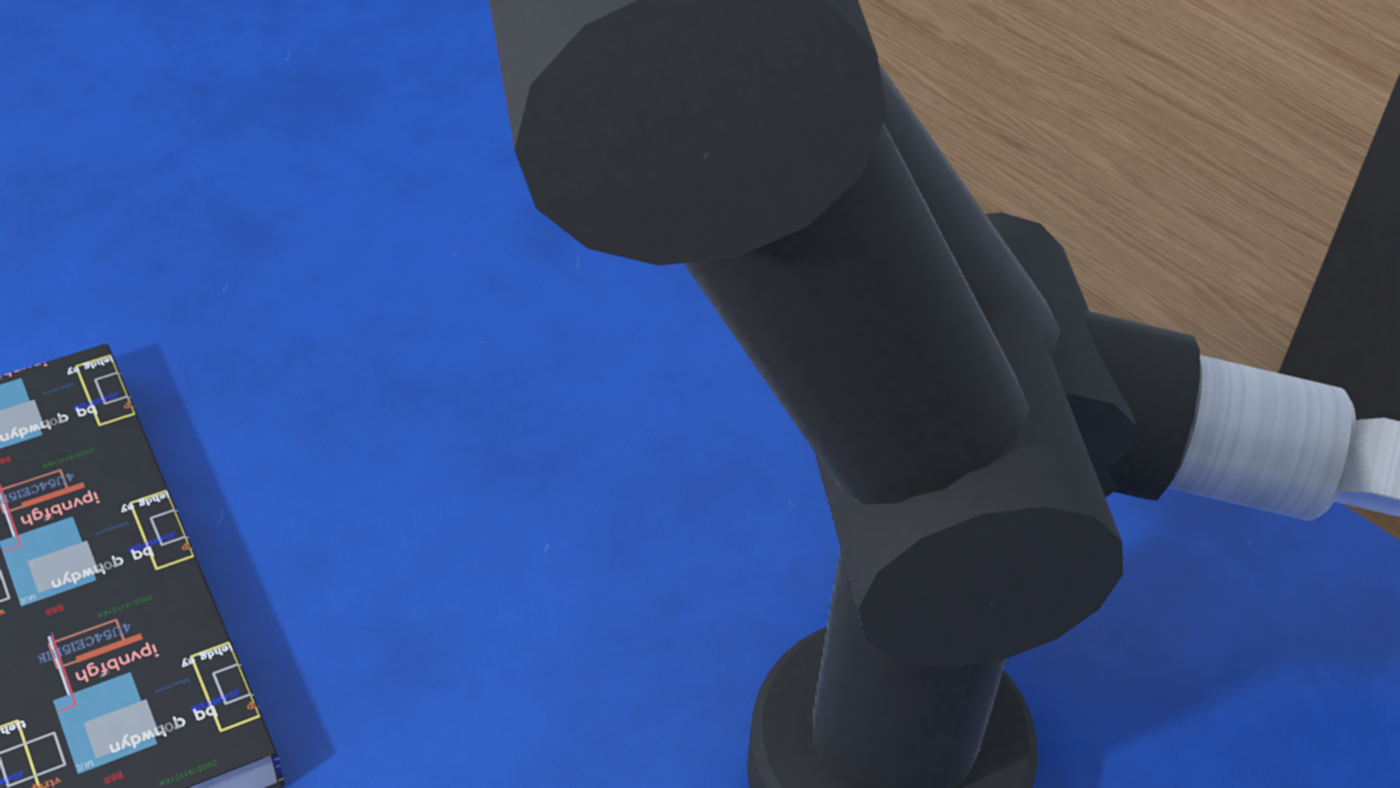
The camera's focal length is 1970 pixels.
1. Where along the depth axis is pixel (257,667), counting from the camera?
81.0 cm or so.
2. Range to pixel (227,217)?
About 97.9 cm from the camera.
3. I'm trying to figure out if pixel (1259,515) or pixel (845,742) is closer to the camera. Which?
Pixel (845,742) sits closer.
4. For this image, determine the depth of pixel (148,721).
About 75.9 cm from the camera.
5. Report the depth value at pixel (1348,715).
Pixel (1348,715) sits about 81.8 cm away.
6. Please report the distance between the lens and pixel (179,568).
I'd say 80.6 cm.
